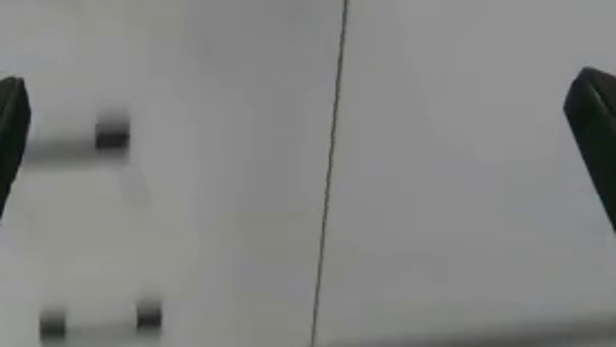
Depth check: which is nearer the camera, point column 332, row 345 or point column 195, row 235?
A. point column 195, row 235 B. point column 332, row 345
A
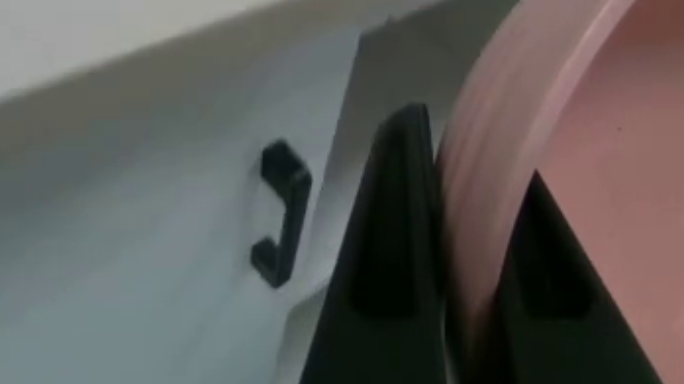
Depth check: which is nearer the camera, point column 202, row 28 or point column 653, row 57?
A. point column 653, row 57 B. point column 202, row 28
A
